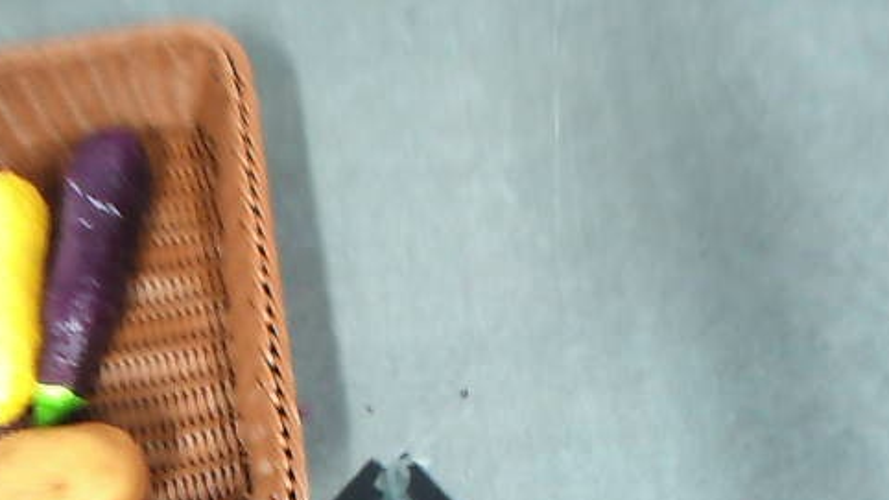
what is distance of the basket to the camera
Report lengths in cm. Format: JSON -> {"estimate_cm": 43.9}
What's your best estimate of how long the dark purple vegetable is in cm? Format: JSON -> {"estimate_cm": 14.6}
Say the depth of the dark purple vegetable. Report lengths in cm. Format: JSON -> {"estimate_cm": 42.5}
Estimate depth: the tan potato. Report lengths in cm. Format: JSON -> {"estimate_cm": 36.5}
